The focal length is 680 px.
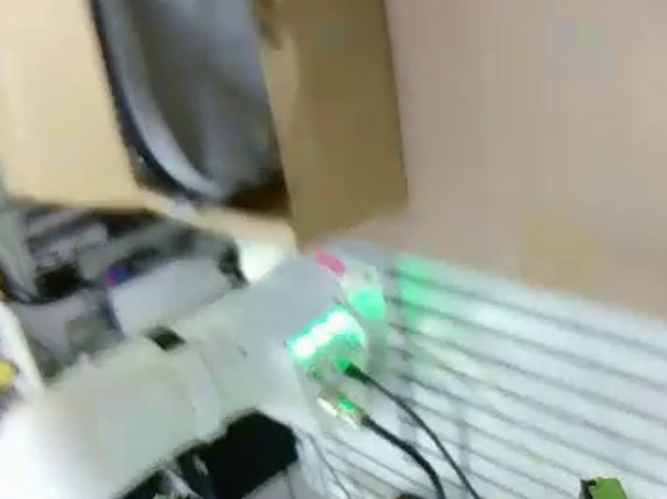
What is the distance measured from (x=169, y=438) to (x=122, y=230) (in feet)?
5.88

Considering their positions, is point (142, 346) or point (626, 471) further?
point (142, 346)

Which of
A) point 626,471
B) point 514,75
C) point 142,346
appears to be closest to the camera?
point 514,75

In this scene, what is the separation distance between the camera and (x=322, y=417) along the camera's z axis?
717 mm

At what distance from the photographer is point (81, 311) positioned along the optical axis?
2.27 metres

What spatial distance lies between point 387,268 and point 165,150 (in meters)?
0.33

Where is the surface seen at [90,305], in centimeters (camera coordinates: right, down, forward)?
(-85.6, 18.4, 229.0)

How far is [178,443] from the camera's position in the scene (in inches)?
23.83

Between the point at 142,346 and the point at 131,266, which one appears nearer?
the point at 142,346

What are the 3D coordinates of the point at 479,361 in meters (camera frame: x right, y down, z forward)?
(0.135, 0.102, 0.614)

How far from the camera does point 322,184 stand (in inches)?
13.87

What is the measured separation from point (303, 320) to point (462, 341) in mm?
166

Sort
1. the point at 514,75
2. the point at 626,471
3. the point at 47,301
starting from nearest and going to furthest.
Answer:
the point at 514,75 → the point at 626,471 → the point at 47,301

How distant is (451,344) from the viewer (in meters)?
0.64

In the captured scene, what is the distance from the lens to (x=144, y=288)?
7.424 ft

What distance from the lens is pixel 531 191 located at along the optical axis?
33.6 cm

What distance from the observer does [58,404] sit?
21.16 inches

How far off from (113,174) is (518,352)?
363mm

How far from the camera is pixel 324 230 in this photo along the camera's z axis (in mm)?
362

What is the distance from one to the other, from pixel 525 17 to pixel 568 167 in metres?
0.07

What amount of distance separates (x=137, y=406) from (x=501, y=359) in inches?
12.89

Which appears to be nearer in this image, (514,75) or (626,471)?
(514,75)

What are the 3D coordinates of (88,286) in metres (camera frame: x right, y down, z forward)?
(-0.823, 0.112, 2.190)
